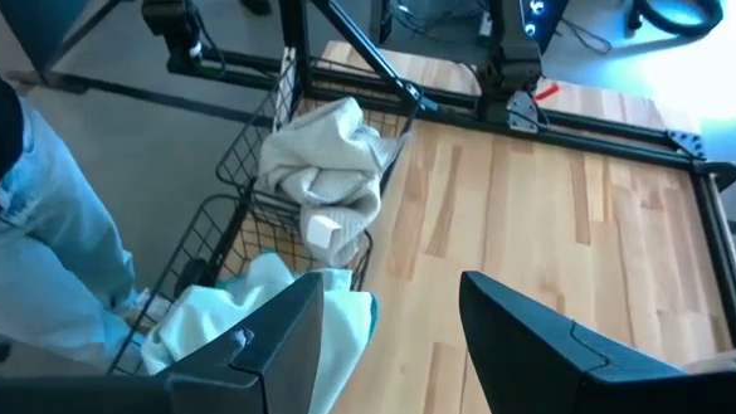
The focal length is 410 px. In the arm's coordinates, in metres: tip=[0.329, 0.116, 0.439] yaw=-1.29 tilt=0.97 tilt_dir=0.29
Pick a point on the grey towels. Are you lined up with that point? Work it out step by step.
Grey towels: pixel (328, 156)
Spot straight below the gripper: below the image
Offset right in the image: about -0.061 m
Offset up in the image: about 0.331 m
Image right, in the arm's axes = (cos(yaw), sin(yaw)) = (cos(-1.29), sin(-1.29)) = (0.277, -0.961)
Image up, in the arm's axes = (-sin(yaw), cos(yaw)) = (0.961, 0.277)
Move = offset right * image right + offset up * image up = -0.061 * (0.277, -0.961) + 0.331 * (0.961, 0.277) = (0.301, 0.150) m
New position = tip + move = (0.329, 0.116) + (0.301, 0.150) = (0.630, 0.266) m
Distance to move = sqrt(0.301^2 + 0.150^2) = 0.336 m
Lined up (within 0.02 m)? 0.336 >= 0.02, so no
